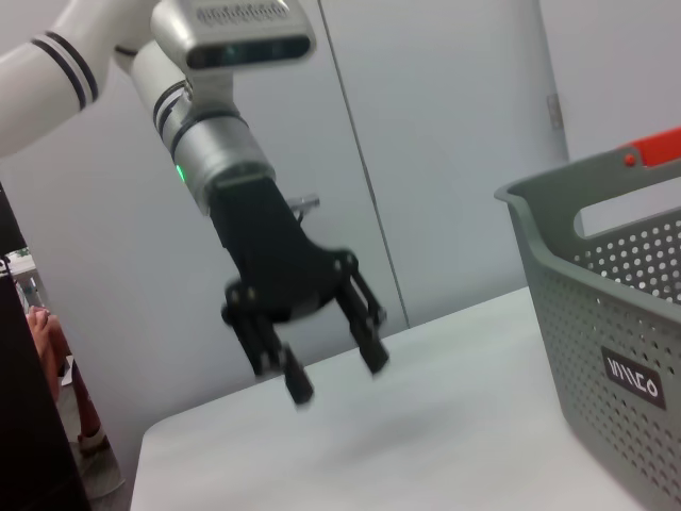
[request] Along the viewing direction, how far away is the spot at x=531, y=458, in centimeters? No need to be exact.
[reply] 49cm.
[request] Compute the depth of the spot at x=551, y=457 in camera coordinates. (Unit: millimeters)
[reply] 483mm.
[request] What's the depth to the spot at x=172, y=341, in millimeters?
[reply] 804mm.
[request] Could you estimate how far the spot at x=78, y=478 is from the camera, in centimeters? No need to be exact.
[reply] 70cm.
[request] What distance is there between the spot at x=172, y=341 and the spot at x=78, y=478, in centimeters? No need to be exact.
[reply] 18cm.
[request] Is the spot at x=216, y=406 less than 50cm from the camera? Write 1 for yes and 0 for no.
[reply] 0
